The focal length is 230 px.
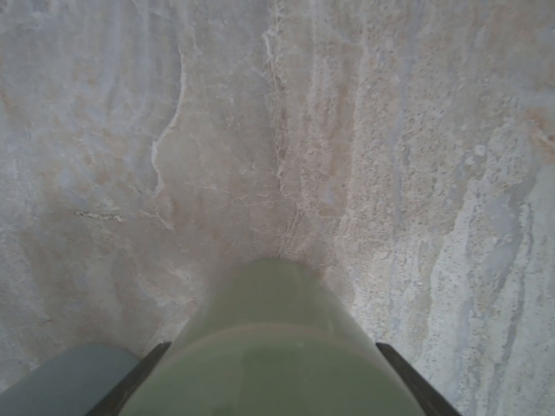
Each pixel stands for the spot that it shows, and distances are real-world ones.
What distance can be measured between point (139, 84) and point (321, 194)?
0.377 feet

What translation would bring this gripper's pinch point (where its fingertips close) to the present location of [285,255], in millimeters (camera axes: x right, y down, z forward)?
(6, -29, 41)

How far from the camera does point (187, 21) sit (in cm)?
12.9

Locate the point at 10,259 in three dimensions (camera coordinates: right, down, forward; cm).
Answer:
(-15.3, 2.8, 12.9)

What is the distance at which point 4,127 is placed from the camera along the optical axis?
0.127 m

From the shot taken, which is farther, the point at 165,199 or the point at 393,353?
the point at 165,199

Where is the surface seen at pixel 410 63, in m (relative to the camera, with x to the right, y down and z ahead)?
(0.072, -0.073, 0.133)

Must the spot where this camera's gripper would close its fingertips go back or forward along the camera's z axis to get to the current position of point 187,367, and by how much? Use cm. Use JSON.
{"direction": "back", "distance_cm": 3.9}

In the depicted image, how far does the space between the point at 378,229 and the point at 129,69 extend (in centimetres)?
16.1

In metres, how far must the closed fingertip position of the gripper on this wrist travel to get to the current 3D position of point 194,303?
0.061

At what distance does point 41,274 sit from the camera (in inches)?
5.09

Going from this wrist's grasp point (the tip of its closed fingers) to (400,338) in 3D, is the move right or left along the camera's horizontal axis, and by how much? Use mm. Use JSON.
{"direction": "right", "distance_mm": 75}

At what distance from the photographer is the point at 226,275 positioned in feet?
0.434

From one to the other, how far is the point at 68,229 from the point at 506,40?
26.1cm

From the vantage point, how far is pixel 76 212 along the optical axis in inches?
5.08

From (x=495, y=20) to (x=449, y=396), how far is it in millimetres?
203

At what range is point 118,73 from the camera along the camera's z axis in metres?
0.128

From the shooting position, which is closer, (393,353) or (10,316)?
(393,353)

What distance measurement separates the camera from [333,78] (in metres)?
0.132

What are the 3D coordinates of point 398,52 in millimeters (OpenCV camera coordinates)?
(66, -79, 132)

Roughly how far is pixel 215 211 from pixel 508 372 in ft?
0.654

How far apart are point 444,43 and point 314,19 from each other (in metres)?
0.071

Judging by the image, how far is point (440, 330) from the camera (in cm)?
14.0

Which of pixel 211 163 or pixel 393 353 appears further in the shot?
pixel 211 163

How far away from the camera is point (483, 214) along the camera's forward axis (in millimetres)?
137
